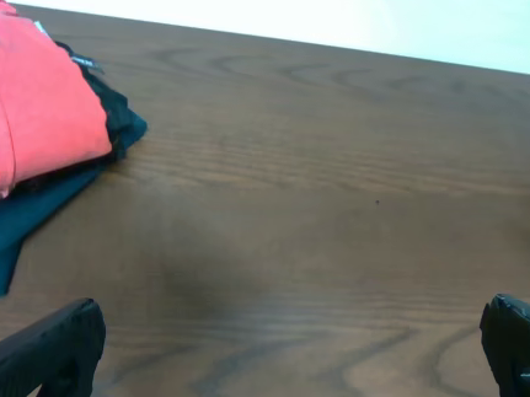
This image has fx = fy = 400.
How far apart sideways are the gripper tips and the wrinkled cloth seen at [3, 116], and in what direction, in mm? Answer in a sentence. The lateral shift required before the jaws line up with the wrinkled cloth seen at [3, 116] is 211 millimetres left.
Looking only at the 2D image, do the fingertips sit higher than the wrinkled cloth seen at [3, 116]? No.
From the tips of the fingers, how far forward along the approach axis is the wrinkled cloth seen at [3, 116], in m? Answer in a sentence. Projected onto the approach axis, the distance from the fingertips to the wrinkled cloth seen at [3, 116] comes to 0.205 metres.
